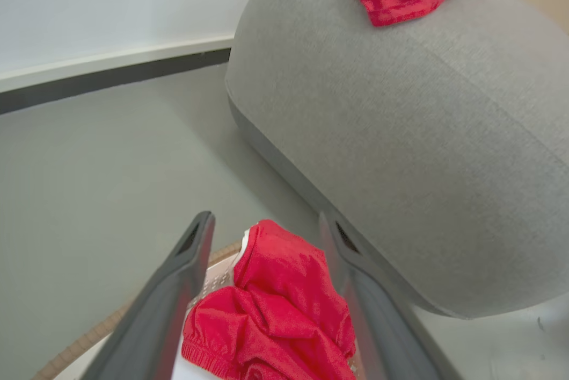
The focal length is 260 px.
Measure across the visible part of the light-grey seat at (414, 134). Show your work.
Real span: about 36.9 cm
Endpoints: (414, 20), (414, 301)
Span in pixels = 301 - 20 = 281 px
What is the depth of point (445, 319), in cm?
49.1
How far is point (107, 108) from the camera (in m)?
0.498
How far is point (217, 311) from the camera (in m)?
0.268
